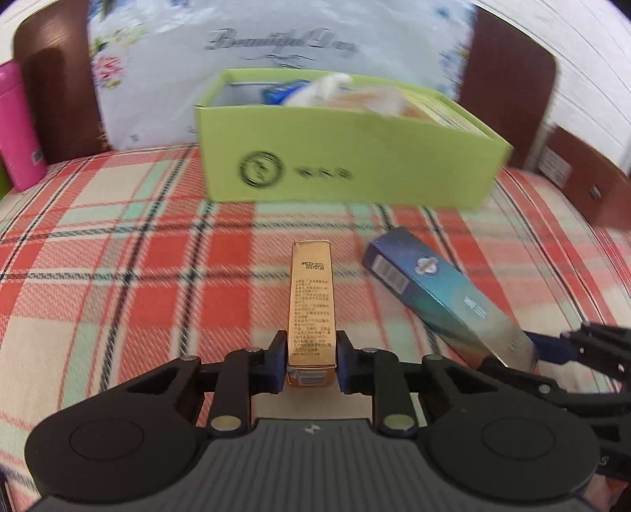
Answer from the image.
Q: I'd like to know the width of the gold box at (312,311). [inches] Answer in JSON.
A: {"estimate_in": 0.8}
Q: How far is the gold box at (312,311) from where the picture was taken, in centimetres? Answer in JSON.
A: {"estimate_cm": 13.6}
